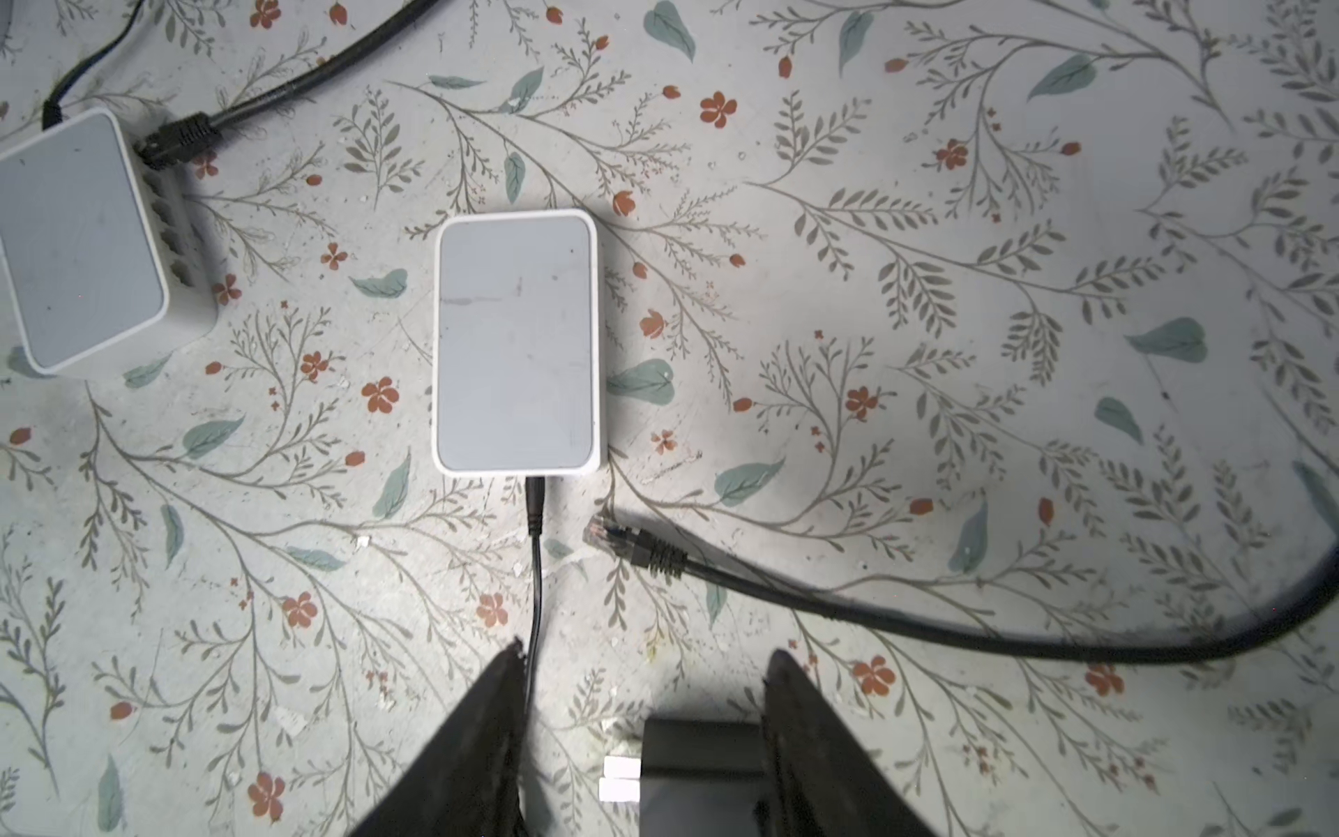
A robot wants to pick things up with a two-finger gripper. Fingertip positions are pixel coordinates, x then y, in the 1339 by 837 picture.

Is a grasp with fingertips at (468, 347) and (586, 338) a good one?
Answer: No

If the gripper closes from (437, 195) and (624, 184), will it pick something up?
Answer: No

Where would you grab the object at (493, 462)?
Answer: [[429, 354], [628, 345]]

